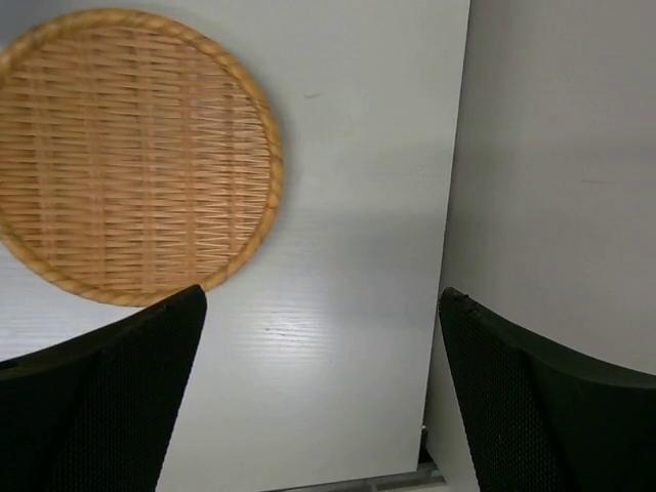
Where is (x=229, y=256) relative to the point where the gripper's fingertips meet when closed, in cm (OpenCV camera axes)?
(-6.7, -1.0, 12.2)

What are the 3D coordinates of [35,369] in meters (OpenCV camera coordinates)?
(-0.055, 0.023, 0.073)

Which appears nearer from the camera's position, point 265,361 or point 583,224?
point 583,224

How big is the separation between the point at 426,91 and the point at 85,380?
285mm

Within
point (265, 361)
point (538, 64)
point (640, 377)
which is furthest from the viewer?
point (265, 361)

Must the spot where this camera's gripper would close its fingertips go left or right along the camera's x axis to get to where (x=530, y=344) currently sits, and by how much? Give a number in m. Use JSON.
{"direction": "right", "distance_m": 0.050}

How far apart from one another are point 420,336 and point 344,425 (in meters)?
0.10

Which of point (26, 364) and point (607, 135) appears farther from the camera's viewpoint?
point (607, 135)

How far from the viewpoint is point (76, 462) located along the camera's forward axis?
0.255 feet

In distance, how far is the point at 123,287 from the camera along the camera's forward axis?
0.842 feet

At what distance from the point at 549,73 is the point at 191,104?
0.744 ft

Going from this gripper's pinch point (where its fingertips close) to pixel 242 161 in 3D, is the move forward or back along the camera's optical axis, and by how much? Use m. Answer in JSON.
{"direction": "forward", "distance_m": 0.112}

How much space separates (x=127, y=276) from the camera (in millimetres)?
257

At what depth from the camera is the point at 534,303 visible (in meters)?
0.27

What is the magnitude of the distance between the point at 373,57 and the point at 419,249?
14.8cm

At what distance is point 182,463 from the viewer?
31.3cm

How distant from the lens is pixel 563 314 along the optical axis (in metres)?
0.24

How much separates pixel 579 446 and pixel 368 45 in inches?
10.92

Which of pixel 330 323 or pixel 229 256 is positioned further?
pixel 330 323

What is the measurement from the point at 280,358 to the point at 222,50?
0.721ft

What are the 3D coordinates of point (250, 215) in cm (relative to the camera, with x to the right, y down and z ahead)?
(-5.8, -1.8, 26.8)

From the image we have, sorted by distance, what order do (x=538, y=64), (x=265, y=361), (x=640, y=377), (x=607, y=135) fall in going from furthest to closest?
(x=265, y=361), (x=538, y=64), (x=607, y=135), (x=640, y=377)

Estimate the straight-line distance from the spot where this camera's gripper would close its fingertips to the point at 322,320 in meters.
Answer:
0.17

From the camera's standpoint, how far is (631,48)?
20.1 centimetres

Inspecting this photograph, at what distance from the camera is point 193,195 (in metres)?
0.26

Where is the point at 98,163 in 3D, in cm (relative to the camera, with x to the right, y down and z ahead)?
(-14.7, -4.9, 24.6)

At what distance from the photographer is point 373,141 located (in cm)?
29.6
